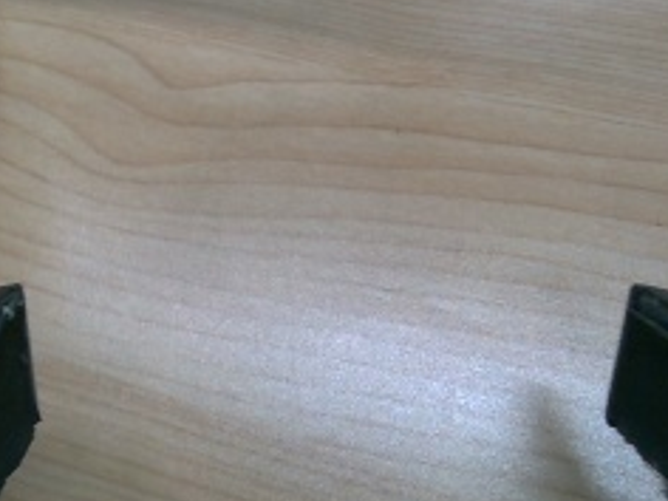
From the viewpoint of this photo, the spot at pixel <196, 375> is 12 cm away.
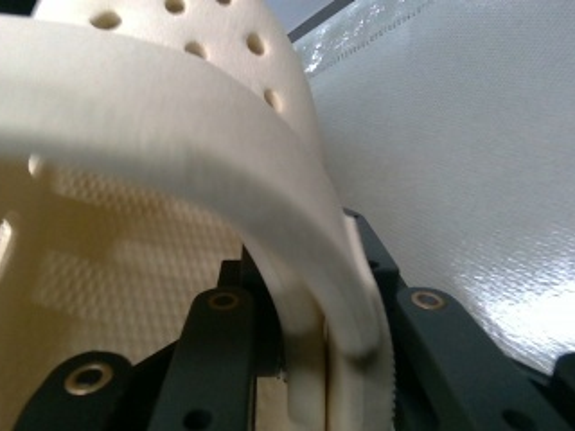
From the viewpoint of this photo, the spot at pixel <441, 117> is 16 cm away.
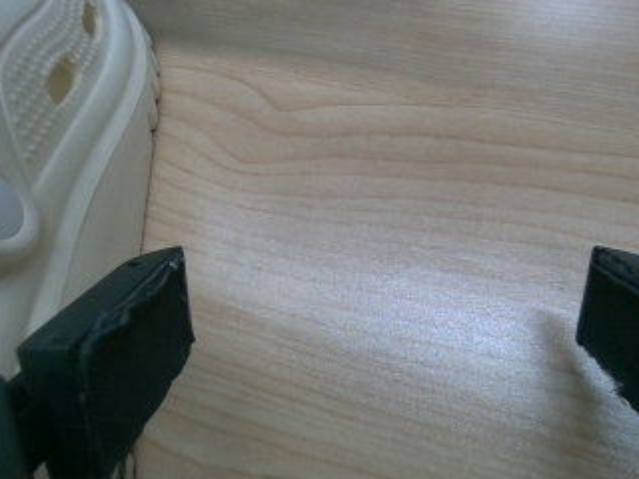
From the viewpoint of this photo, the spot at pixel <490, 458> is 10 cm away.
